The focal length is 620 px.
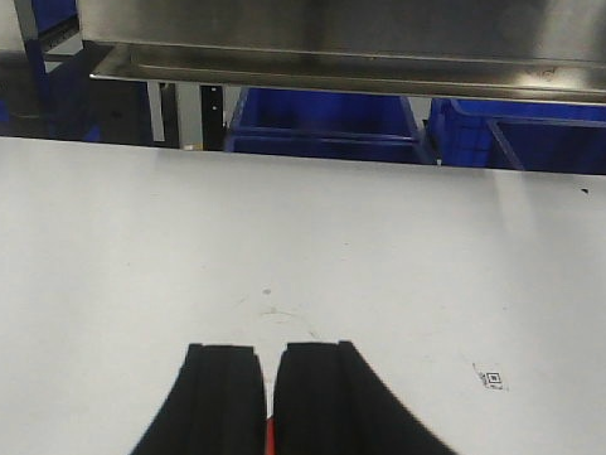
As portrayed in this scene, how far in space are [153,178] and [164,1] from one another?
0.144m

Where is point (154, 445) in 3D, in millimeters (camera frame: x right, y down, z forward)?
(-20, 30, 84)

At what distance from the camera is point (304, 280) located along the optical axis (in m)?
0.448

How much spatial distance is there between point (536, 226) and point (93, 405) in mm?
358

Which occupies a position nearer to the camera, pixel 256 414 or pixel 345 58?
pixel 256 414

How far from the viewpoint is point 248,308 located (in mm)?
426

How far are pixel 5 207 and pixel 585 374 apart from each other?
0.437m

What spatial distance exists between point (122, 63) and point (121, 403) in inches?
11.53

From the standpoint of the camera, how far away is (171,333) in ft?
1.330

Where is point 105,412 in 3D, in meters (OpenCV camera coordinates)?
(-0.115, 0.108, 0.359)

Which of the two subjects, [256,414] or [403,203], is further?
[403,203]

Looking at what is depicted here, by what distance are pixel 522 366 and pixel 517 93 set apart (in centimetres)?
23.9

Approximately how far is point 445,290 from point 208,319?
0.553 feet

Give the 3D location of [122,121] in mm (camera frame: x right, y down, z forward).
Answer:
(-205, -121, 702)

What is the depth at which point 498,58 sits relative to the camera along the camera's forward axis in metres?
0.498

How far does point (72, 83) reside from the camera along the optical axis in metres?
0.743

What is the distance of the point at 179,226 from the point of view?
0.483 m

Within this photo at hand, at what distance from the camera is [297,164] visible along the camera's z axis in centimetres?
55.9

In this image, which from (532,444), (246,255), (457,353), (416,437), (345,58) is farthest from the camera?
(345,58)

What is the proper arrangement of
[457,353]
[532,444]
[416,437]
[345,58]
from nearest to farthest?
[416,437]
[532,444]
[457,353]
[345,58]

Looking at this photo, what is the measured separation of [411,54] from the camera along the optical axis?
494mm

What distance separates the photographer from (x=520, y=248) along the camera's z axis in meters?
0.491
